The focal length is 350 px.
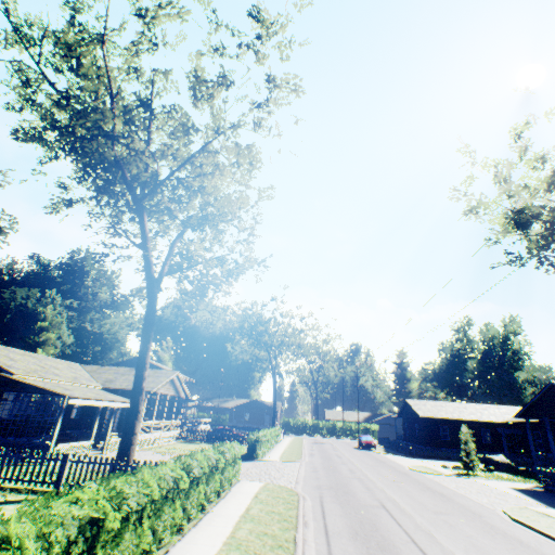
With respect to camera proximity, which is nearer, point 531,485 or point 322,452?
point 531,485

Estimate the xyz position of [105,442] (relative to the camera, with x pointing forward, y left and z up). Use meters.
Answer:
(25.76, 12.20, -11.63)

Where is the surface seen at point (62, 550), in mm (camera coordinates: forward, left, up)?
(5289, 3069, -3864)

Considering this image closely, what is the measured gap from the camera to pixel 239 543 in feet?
32.2

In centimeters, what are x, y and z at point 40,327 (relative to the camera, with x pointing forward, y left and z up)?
(5063, 3374, -695)

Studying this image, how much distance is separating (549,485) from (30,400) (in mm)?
33025

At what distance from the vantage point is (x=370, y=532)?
11.9 m

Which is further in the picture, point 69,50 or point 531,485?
point 531,485

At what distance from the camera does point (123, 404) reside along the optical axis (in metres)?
26.6

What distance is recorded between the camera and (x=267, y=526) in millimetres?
11480

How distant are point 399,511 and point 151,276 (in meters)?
15.3

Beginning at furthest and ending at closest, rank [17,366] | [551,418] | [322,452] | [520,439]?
1. [520,439]
2. [322,452]
3. [551,418]
4. [17,366]

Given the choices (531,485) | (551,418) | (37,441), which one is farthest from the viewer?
(551,418)

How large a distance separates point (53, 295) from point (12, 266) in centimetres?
1967

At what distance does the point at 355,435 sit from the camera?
245ft

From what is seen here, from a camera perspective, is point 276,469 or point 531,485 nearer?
point 276,469

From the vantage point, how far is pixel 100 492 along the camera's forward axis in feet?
21.9

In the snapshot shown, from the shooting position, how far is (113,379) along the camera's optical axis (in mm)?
32541

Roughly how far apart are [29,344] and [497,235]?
56.3m

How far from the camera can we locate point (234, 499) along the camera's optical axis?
1473cm

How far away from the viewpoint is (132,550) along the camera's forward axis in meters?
7.76

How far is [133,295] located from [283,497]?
65074 millimetres

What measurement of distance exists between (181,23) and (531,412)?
34.3m
